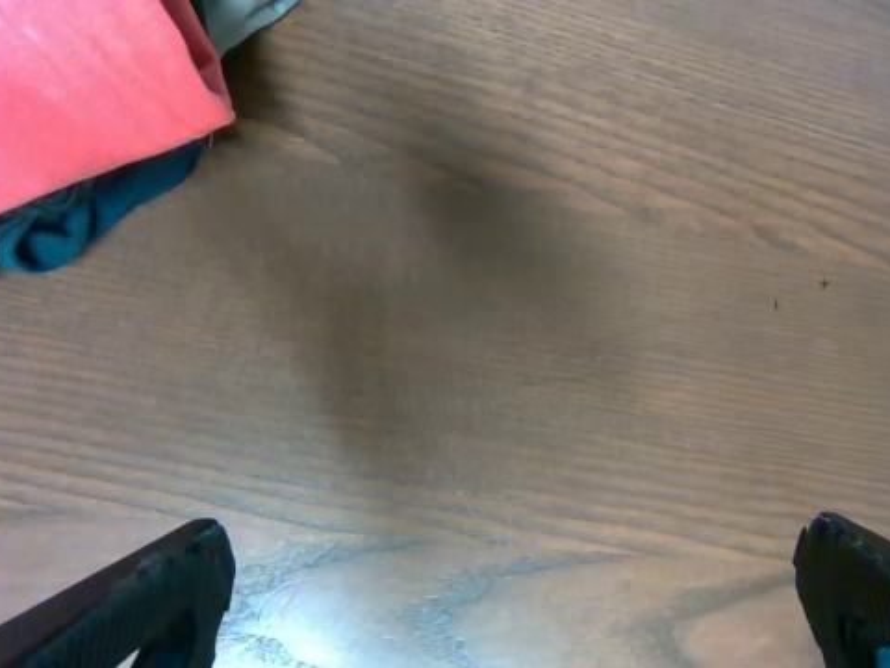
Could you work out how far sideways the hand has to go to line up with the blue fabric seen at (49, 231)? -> 7.7 inches to the left
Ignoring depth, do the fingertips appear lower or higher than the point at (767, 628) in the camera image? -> higher
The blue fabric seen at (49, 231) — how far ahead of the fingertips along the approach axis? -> 6.8 inches
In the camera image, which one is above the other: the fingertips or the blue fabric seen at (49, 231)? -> the blue fabric seen at (49, 231)
